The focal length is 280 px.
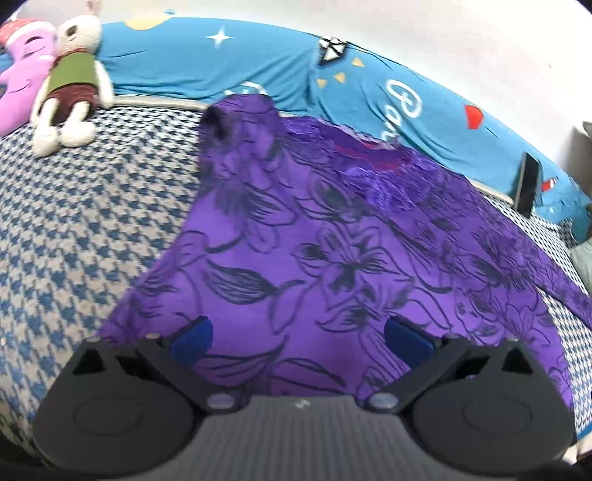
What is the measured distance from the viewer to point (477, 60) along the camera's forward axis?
0.423 m

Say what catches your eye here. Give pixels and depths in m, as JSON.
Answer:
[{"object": "blue-and-white houndstooth bedcover", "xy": [74, 221], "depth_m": 0.189}]

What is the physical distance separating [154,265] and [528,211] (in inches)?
29.99

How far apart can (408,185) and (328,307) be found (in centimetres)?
25.9

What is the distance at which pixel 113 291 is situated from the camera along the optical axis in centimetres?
16.9

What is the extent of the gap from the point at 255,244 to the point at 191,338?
0.363 feet

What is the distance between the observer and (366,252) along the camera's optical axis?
0.235 meters

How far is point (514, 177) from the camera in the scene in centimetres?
51.6

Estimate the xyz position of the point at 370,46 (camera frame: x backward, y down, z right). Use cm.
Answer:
(-44.6, -43.9, 14.2)

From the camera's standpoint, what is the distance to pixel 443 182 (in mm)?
427

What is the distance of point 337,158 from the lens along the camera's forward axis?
341 mm

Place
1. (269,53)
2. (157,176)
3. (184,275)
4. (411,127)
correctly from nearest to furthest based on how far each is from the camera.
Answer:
(184,275)
(157,176)
(269,53)
(411,127)

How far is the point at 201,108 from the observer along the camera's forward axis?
15.92 inches

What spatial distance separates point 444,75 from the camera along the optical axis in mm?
468

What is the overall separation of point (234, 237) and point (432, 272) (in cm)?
17.4

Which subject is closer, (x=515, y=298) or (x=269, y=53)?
(x=515, y=298)

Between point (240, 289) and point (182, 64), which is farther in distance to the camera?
point (182, 64)

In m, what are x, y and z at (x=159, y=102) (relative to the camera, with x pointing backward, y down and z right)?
(-0.383, -0.268, -0.250)
